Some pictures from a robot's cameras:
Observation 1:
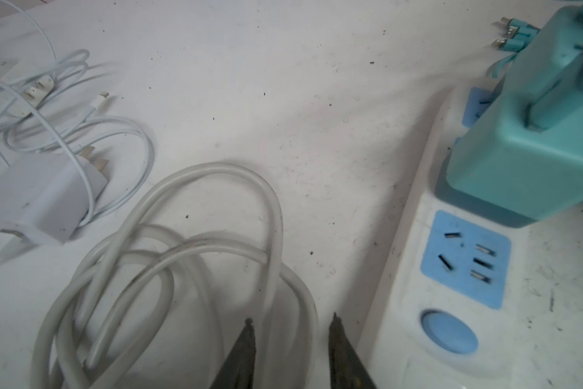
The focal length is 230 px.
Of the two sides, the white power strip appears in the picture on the right.
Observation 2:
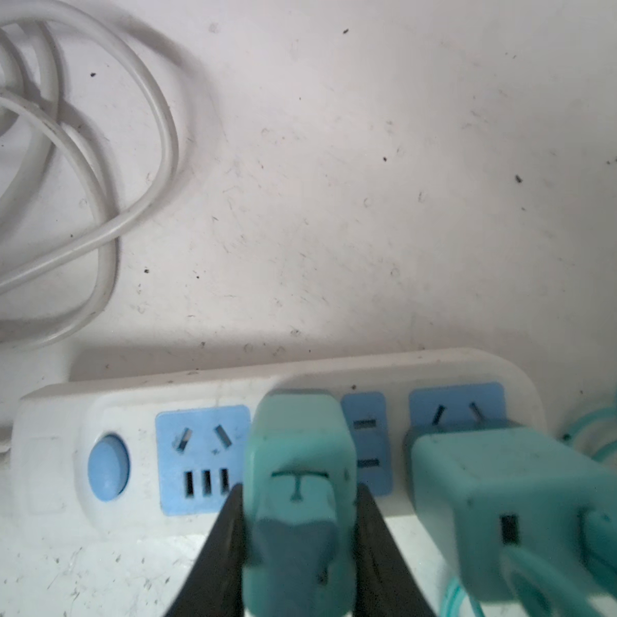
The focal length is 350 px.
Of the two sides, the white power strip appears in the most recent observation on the left.
